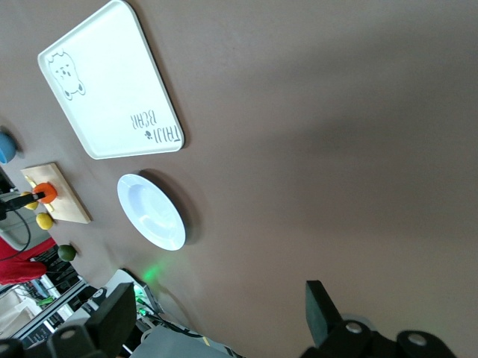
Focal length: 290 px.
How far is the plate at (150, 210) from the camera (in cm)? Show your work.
Real size ≈ 21.6 cm
Edge pixels: (119, 180), (183, 244)
Size in pixels = sqrt((183 - 119)^2 + (244 - 180)^2) = 91 px
Distance from the camera = focal length * real size / size in pixels = 290 * 21.6 / 91 = 68.8 cm
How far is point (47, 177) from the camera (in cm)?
101.9
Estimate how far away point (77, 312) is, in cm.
101.1
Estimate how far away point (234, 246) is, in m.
0.628
